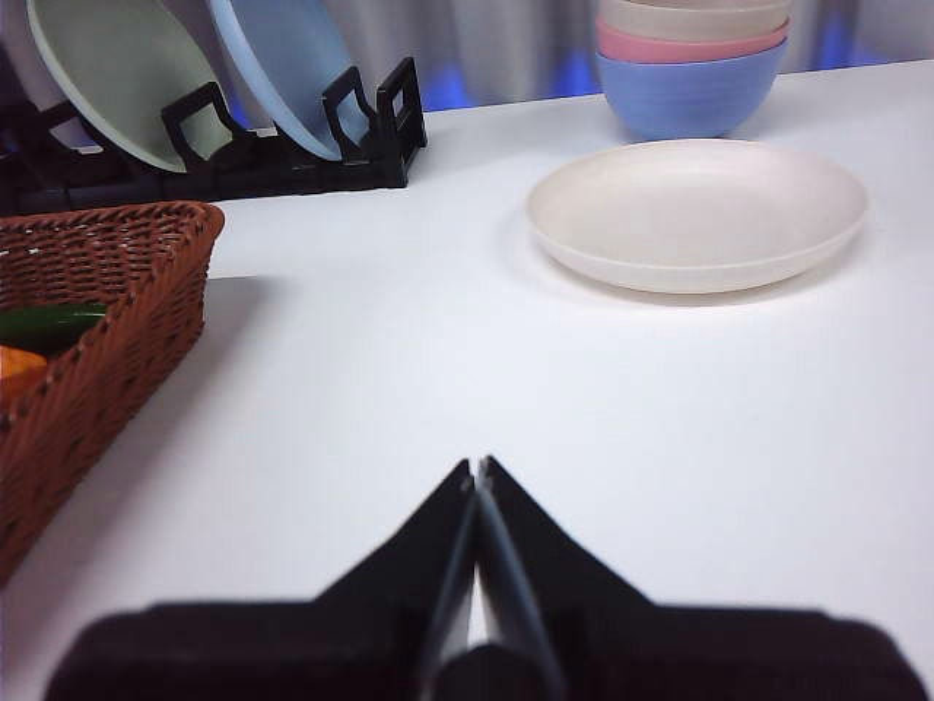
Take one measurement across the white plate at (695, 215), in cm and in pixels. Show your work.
Real size: about 19.3 cm
Edges: (530, 216), (864, 216)
Size in pixels = 864 - 530 = 334 px
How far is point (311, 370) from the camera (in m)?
0.36
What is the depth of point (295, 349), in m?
0.38
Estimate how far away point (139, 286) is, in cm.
30.5
